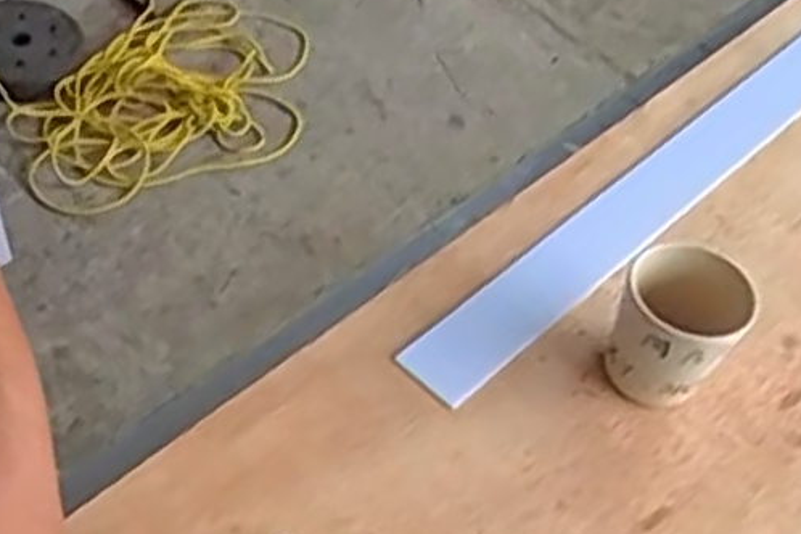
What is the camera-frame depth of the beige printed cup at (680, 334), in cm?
71.1
